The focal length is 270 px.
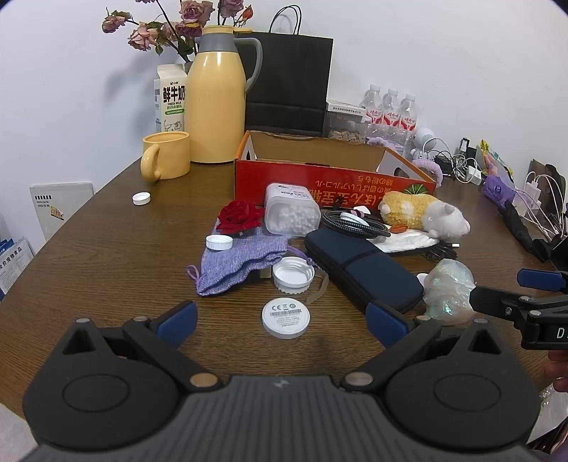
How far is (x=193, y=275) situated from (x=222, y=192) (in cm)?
20.8

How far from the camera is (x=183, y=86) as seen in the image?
1.794ft

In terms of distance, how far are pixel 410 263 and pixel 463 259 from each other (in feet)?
0.356

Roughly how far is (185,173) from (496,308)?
52.6 centimetres

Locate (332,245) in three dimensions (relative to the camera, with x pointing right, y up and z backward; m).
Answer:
(0.054, -0.009, -0.283)

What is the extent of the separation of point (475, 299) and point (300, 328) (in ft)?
0.461

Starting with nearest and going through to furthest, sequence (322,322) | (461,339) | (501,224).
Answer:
(461,339) → (322,322) → (501,224)

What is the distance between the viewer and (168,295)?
0.234 meters

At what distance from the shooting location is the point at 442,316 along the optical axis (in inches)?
8.17

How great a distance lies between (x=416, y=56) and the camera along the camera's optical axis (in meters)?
0.626

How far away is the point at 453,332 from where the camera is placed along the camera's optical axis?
8.0 cm

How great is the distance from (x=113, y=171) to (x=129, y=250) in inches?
28.49

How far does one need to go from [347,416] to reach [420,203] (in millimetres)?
365

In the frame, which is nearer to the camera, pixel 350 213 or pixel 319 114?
pixel 350 213

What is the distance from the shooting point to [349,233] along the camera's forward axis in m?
0.296

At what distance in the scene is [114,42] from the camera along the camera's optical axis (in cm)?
55.7

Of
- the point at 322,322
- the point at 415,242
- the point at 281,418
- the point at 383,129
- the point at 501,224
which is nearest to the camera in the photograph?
the point at 281,418

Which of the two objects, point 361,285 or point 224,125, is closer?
point 361,285

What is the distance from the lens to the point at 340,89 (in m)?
0.705

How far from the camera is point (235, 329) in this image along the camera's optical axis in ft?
0.694

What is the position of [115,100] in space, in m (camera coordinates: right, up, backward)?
(-0.559, 0.458, -0.671)

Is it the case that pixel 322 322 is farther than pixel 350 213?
No

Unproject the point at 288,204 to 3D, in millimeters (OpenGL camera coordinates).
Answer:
(7, 39, -317)
